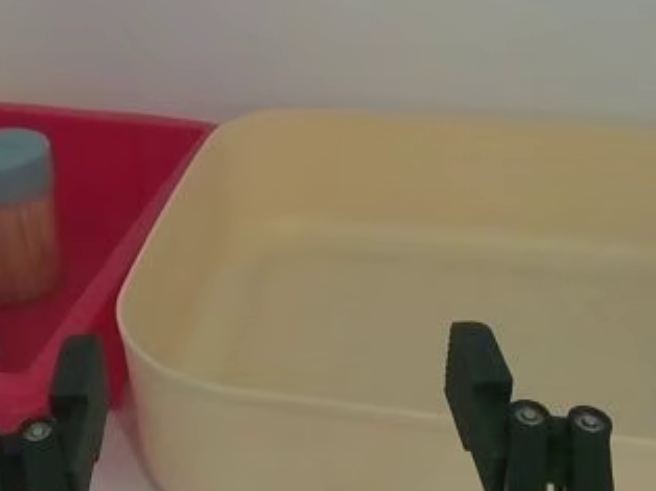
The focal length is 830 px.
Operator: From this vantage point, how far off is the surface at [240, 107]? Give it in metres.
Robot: 0.541 meters
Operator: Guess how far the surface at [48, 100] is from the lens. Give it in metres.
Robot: 0.554 meters
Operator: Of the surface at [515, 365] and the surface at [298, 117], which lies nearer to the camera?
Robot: the surface at [515, 365]
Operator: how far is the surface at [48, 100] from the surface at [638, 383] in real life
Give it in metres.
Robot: 0.405 meters
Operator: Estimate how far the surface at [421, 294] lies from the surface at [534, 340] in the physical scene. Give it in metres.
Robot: 0.063 meters
